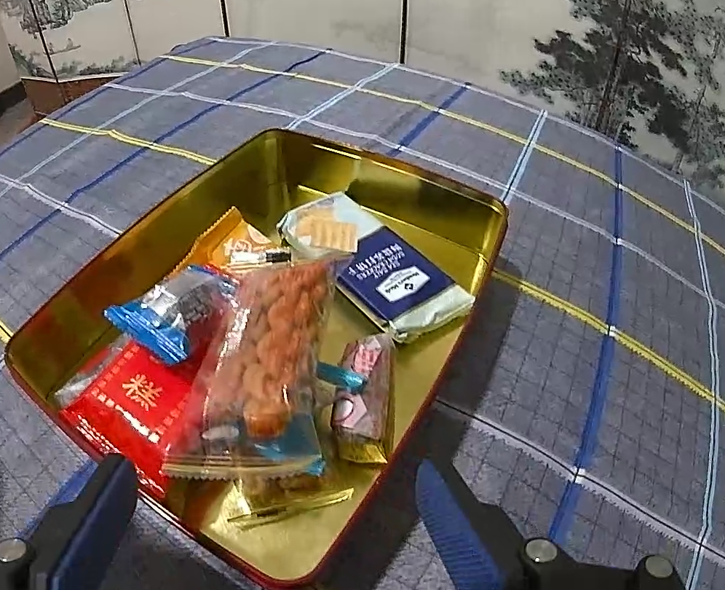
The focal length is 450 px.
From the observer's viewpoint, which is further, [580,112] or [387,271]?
[580,112]

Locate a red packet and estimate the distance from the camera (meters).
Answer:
(131, 401), 0.157 meters

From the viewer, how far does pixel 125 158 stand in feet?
1.189

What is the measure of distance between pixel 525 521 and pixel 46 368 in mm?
249

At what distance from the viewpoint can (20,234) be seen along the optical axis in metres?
0.285

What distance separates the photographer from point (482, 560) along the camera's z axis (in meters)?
0.073

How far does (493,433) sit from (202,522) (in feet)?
0.470

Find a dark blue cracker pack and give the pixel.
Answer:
(400, 285)

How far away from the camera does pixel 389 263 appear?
256 millimetres

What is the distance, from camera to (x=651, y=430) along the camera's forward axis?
0.712ft

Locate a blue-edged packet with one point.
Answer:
(167, 314)

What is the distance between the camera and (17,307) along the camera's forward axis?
0.770ft

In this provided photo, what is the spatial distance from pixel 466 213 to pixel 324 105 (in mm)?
249

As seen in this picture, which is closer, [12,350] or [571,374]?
[12,350]

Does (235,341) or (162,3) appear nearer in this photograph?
(235,341)

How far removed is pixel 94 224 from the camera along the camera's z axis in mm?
294

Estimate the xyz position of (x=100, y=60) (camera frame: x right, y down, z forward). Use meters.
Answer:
(-0.947, -0.948, 1.342)

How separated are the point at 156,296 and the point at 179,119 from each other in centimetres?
32.6

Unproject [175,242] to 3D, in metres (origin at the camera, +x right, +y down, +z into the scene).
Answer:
(-0.112, -0.033, 0.255)

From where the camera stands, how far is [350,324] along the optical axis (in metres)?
0.248
